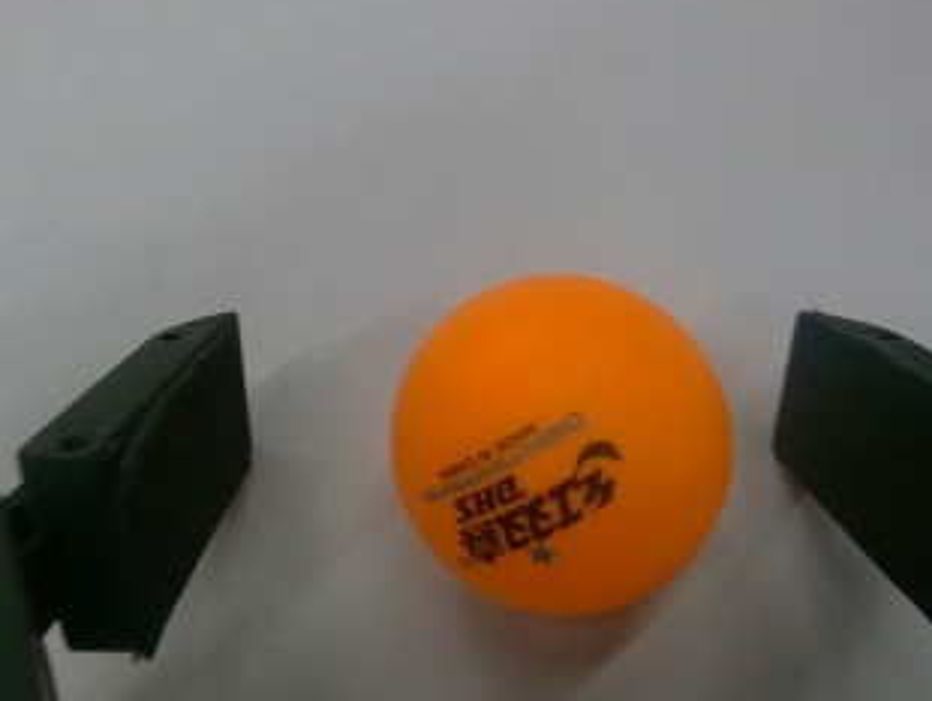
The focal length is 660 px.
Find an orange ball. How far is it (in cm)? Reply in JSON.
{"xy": [563, 437], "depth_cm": 6.2}
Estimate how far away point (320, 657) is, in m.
0.09
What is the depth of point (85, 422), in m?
0.06
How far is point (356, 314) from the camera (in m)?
0.11
